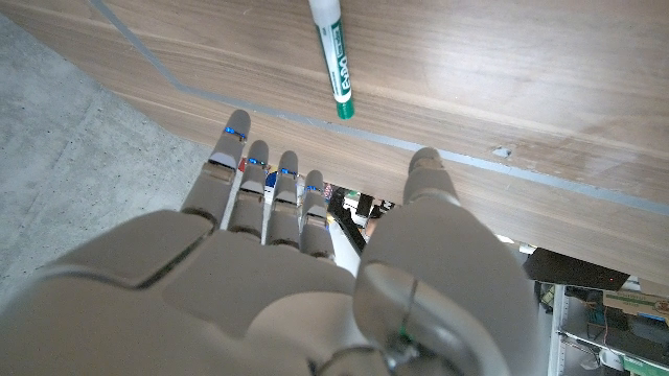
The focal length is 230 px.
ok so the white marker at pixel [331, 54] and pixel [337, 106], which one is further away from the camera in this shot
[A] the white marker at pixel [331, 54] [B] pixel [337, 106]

B

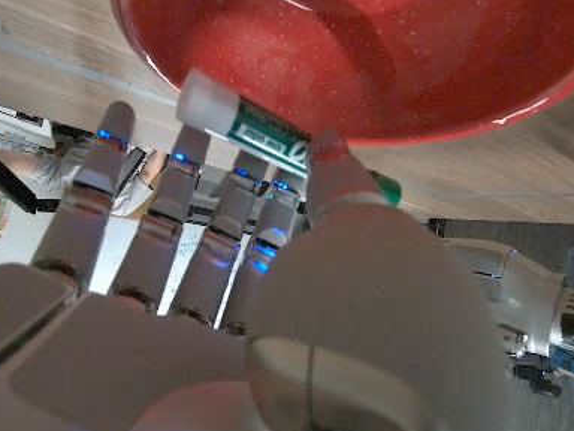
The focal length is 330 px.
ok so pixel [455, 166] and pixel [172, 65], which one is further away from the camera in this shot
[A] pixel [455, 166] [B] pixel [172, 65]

A

